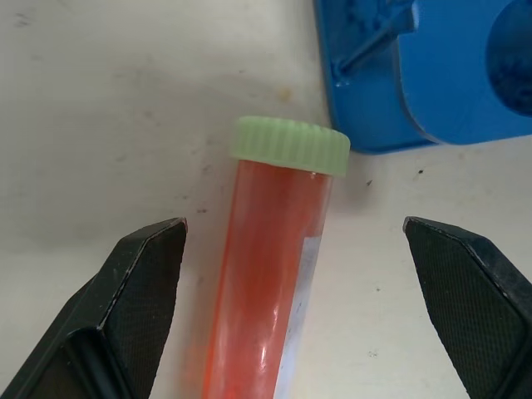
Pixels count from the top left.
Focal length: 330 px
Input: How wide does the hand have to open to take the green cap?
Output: roughly 13 mm
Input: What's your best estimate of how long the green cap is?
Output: roughly 34 mm
